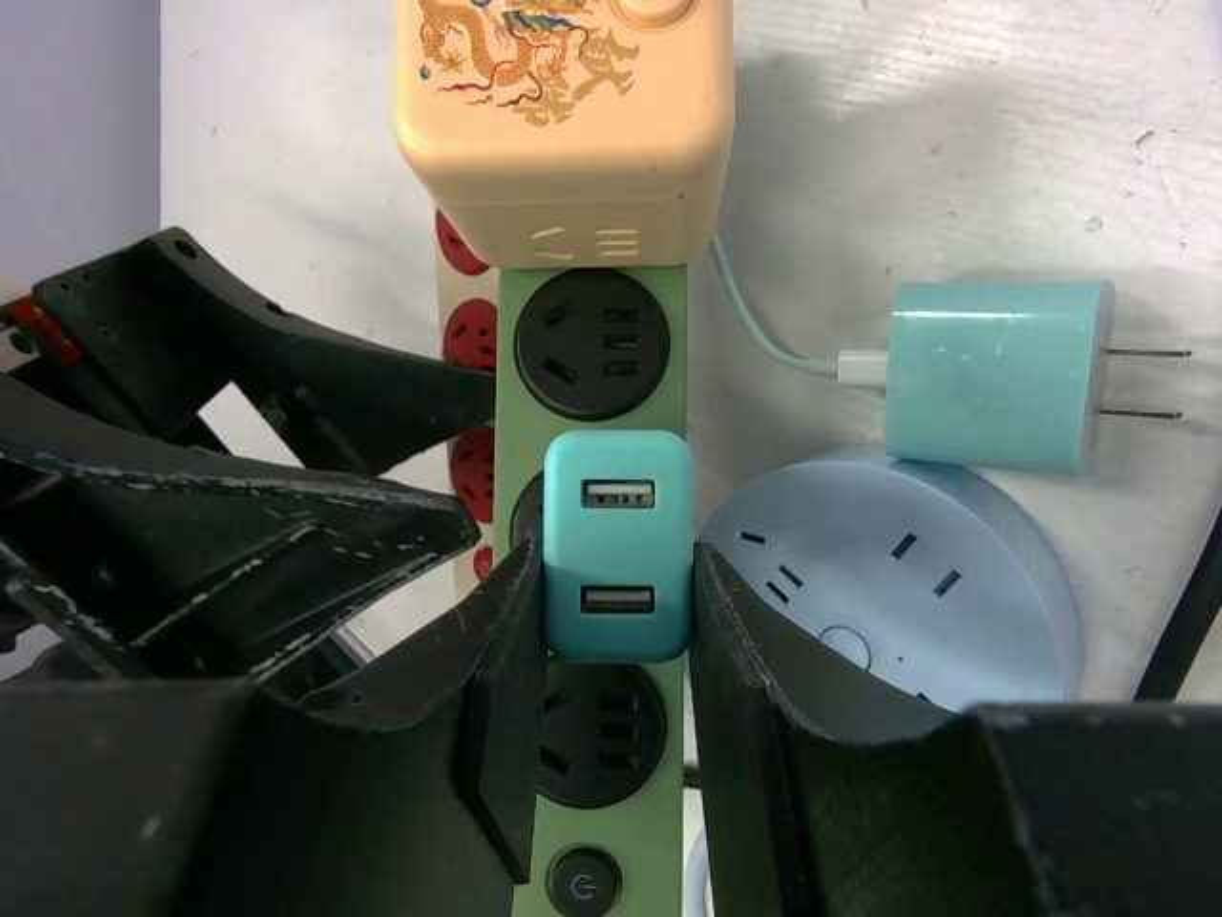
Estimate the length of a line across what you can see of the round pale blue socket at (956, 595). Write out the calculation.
Real size ~ 8.5 cm
Edges: (764, 477), (1079, 671)
Size in pixels = sqrt((1079 - 764)**2 + (671 - 477)**2) = 370 px
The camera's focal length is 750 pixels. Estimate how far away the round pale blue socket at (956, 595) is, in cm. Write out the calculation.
Distance from the camera = focal length * real size / size in pixels = 750 * 8.5 / 370 = 17.2 cm
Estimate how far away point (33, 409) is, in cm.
15.5
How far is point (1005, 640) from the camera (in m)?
0.17
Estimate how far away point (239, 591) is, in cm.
17.4
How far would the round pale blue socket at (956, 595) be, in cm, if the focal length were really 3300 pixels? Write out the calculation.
Distance from the camera = focal length * real size / size in pixels = 3300 * 8.5 / 370 = 75.8 cm
